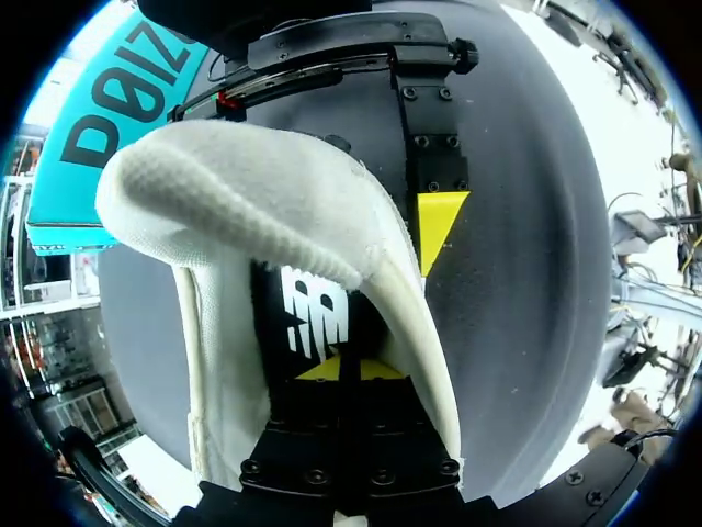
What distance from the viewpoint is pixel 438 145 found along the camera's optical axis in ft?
0.23

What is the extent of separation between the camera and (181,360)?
173 mm

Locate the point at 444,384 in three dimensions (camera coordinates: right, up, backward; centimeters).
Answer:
(3.2, -3.9, -6.8)

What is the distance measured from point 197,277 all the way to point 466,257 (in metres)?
0.12

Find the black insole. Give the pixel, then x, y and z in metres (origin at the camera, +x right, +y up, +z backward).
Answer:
(313,313), at (-0.016, -0.019, -0.096)

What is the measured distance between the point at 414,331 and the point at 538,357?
12.3 cm

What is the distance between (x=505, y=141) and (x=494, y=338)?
0.12 metres

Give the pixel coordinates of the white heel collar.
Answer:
[242,187]

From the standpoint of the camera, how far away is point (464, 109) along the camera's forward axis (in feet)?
0.36

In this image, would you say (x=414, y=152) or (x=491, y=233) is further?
(x=491, y=233)

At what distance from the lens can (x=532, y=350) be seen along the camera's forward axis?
0.11 metres

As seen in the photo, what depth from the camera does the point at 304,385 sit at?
0.08 m

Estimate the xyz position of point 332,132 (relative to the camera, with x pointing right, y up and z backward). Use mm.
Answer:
(-12, 88, -129)

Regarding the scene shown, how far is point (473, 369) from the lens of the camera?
0.389 feet

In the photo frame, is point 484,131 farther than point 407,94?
Yes

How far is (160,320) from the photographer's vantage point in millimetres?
177

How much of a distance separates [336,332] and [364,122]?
0.405 ft

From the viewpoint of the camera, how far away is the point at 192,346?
0.196 ft

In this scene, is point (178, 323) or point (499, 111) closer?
point (499, 111)
